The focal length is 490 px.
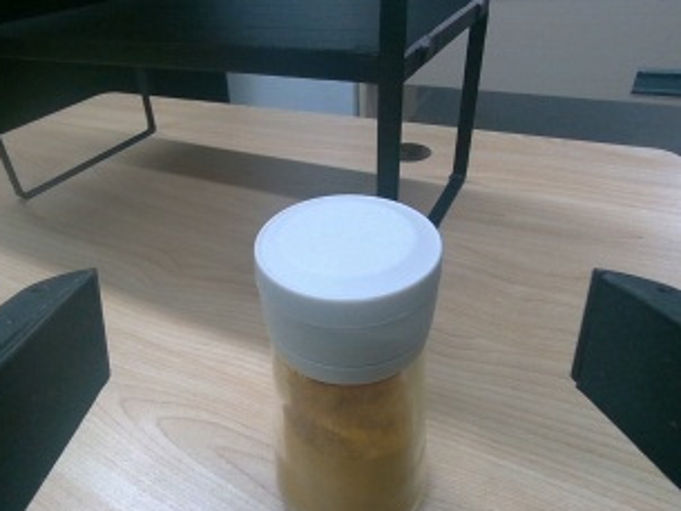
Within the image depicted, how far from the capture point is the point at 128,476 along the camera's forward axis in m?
0.264

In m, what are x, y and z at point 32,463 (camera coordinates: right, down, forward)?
(-0.043, 0.029, 0.065)

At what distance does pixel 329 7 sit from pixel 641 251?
0.331 meters

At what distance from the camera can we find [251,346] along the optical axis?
1.134 ft

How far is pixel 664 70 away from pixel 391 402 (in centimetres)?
170.6

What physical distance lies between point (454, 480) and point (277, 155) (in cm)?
46.5

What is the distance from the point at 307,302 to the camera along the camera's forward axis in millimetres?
141

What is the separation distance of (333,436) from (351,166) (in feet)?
1.463

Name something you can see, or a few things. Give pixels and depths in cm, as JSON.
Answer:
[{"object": "jar", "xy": [349, 353], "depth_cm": 15.0}]

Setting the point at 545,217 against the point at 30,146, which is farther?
the point at 30,146

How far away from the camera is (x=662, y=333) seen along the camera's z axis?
0.254 feet

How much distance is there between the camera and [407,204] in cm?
51.0

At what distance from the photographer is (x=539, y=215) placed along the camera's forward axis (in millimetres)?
478

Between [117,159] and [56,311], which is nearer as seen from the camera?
[56,311]

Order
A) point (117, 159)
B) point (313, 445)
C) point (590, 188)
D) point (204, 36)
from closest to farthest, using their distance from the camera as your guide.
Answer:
point (313, 445)
point (204, 36)
point (590, 188)
point (117, 159)

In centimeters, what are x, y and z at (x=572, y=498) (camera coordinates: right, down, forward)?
(11.5, 12.1, 25.3)

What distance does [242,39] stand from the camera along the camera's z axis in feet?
1.043

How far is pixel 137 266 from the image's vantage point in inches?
17.05
